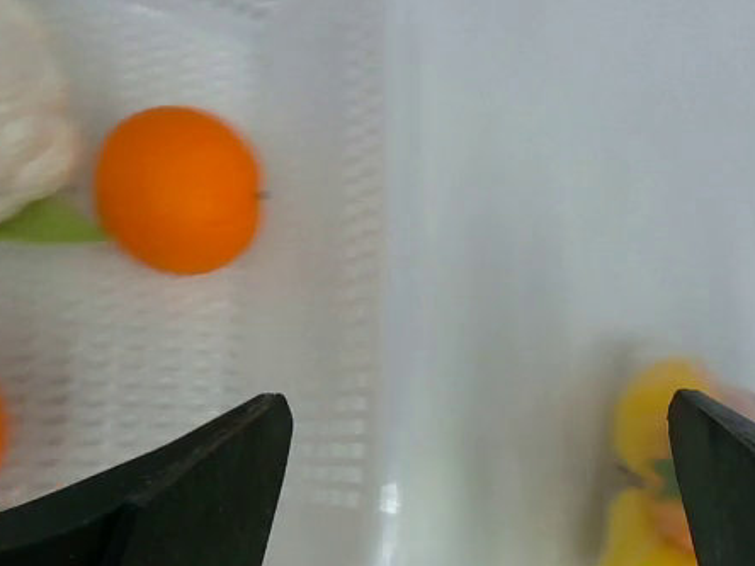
**Question:** Which direction, as seen by the camera, would carry the orange near (x=179, y=174) away from the yellow lemon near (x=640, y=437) rather than toward it: right or left?
**Answer:** left

**Question:** Advising a photographer using on-camera flash on two matching objects: which risks being overexposed, the orange near (x=179, y=174) or the yellow lemon?
**Answer:** the orange

**Question:** Which way would a fan aimed from the orange near (x=179, y=174) at the yellow lemon push the air, left or right as seen by the camera?
**Answer:** right

